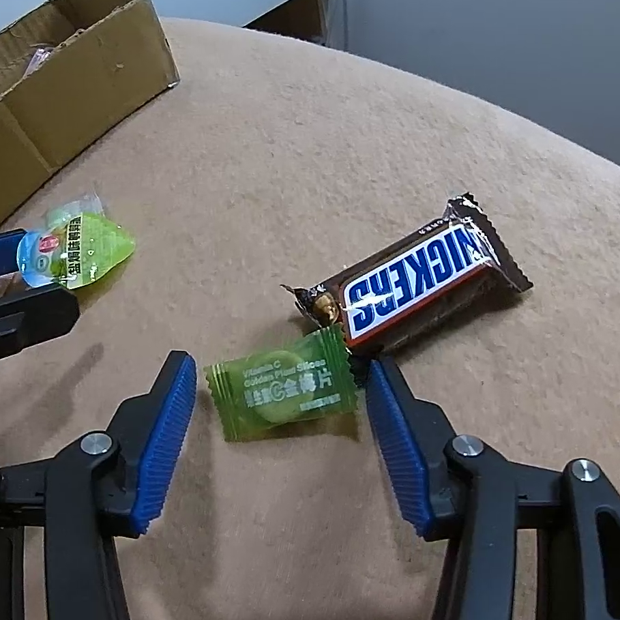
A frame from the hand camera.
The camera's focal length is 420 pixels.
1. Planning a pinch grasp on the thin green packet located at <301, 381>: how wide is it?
Just about 2.2 centimetres.
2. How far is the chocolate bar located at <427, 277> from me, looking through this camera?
I'd estimate 11.7 centimetres.
